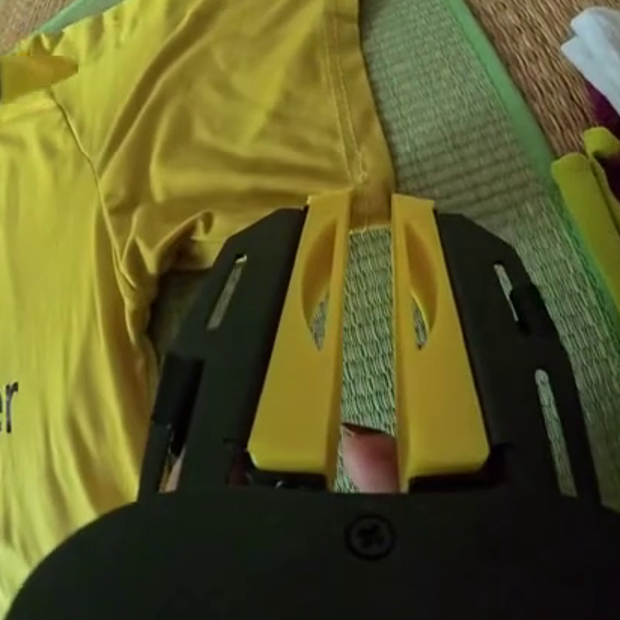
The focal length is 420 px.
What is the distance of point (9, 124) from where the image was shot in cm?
41.3

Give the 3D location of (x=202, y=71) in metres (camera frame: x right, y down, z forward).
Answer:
(-0.091, -0.182, 0.291)

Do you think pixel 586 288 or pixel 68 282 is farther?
pixel 68 282

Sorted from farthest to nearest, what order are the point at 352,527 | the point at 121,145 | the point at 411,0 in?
the point at 121,145
the point at 411,0
the point at 352,527

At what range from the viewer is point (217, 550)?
52 millimetres

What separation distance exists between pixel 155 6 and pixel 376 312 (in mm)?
383

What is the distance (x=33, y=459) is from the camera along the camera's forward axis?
0.288 metres

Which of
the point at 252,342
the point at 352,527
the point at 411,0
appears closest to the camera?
the point at 352,527

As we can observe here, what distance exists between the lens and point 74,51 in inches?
15.29

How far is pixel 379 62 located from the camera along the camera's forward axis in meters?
0.237

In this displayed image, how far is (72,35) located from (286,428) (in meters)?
0.558

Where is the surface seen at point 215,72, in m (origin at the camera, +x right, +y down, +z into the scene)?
(-0.077, -0.176, 0.284)

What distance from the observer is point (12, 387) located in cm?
31.2

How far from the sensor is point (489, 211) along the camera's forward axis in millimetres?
198

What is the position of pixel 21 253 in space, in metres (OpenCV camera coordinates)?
(-0.265, -0.038, 0.339)

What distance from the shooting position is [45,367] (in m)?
0.298

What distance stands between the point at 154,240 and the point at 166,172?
59 mm

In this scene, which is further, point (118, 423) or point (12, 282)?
point (12, 282)

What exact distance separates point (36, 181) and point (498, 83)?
1.345ft

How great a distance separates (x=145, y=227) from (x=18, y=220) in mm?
208

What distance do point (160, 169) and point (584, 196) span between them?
0.266 meters

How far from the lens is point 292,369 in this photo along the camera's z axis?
77 mm

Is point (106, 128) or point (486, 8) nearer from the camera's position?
point (486, 8)
